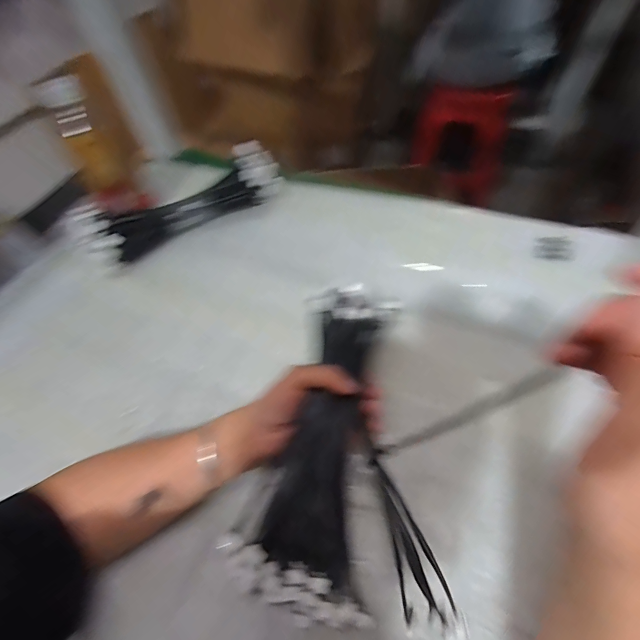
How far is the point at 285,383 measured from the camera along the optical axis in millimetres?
314

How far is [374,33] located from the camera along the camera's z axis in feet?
4.225

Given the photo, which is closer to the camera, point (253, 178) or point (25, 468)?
point (25, 468)

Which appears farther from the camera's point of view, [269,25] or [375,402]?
[269,25]

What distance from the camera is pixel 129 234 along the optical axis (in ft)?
1.517

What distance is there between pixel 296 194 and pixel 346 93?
1.168m

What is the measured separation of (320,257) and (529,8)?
1.279 metres

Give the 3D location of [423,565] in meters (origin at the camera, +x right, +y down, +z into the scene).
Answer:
(0.070, 0.167, 0.246)

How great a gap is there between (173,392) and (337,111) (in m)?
1.435

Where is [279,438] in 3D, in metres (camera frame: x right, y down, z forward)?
(-0.035, 0.101, 0.309)

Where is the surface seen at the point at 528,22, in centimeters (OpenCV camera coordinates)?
(65.9, -94.3, 114.4)

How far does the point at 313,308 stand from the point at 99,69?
468 mm

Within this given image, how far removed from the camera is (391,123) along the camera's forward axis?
168.9 centimetres

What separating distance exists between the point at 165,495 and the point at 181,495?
0.014 metres

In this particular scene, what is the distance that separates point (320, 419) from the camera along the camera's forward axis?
30.4cm

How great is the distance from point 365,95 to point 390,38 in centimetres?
20.5

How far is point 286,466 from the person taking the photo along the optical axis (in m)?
0.299

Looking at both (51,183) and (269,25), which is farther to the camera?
(51,183)

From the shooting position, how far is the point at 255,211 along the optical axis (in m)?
0.534

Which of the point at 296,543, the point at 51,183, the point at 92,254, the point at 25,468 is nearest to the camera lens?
the point at 296,543

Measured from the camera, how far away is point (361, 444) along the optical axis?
298 millimetres

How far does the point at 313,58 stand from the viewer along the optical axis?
1251 millimetres

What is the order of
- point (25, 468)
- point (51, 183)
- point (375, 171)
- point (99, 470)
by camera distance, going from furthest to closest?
point (51, 183)
point (375, 171)
point (25, 468)
point (99, 470)
